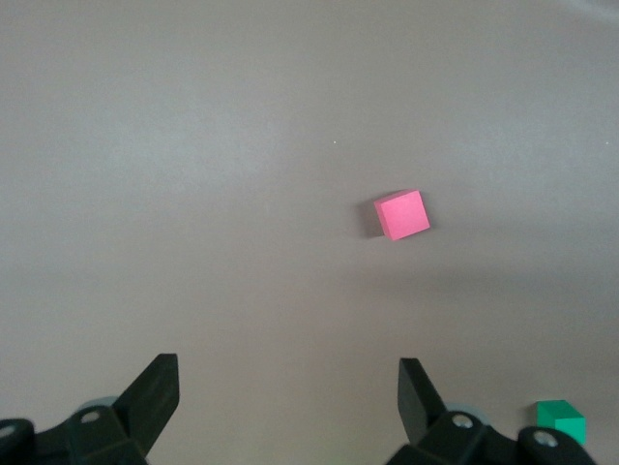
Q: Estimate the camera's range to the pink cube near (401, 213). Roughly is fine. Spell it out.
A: five hundred fifty-two millimetres
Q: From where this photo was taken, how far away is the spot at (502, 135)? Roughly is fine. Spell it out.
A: five hundred ninety-two millimetres
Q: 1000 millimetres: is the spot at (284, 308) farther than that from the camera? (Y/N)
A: N
